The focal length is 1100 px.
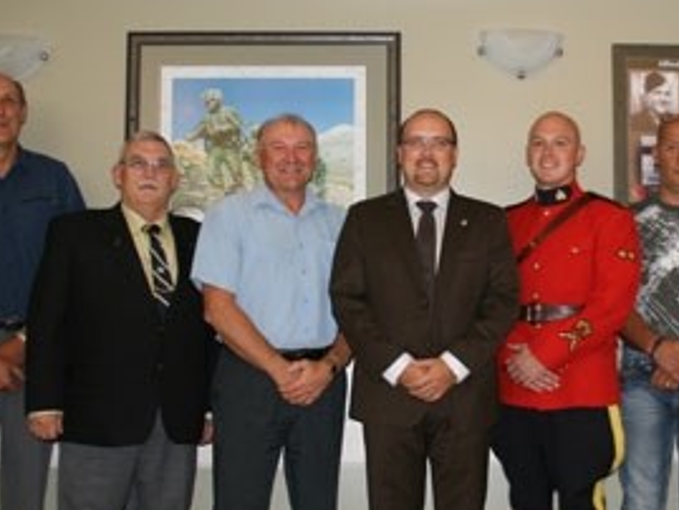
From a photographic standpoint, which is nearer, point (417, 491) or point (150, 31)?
point (417, 491)

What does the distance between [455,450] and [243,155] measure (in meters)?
1.54

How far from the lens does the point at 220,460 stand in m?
3.53

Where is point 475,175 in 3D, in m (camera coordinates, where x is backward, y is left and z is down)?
(-4.22, -0.53, -0.31)

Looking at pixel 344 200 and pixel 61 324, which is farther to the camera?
pixel 344 200

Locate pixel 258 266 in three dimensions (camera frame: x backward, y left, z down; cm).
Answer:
(-354, 25, 4)

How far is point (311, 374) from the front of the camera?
343 centimetres

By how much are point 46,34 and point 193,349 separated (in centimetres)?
153

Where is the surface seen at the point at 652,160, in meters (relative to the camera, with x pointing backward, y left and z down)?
(-4.14, -1.21, -0.37)

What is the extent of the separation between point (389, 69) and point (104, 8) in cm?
112

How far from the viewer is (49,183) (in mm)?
3912

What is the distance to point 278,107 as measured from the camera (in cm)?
424

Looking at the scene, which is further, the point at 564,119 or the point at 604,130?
the point at 604,130

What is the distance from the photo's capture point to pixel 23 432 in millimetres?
3755

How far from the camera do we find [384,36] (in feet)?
13.9

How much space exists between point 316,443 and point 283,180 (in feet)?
2.78

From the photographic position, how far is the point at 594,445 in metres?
3.34

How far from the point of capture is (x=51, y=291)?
3.54 meters

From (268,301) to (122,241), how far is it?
49 centimetres

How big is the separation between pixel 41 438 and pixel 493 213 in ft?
5.12

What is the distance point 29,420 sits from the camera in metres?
3.61
